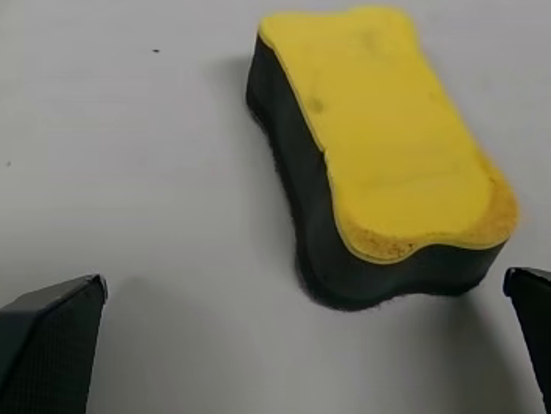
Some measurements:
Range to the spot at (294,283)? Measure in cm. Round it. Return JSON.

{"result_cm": 11}

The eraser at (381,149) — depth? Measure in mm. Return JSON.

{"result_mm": 107}

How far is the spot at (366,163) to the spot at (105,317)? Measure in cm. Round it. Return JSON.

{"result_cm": 5}

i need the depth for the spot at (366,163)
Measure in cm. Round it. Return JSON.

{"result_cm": 10}

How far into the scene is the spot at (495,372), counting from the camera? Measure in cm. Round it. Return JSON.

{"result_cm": 11}

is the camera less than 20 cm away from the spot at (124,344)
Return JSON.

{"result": true}

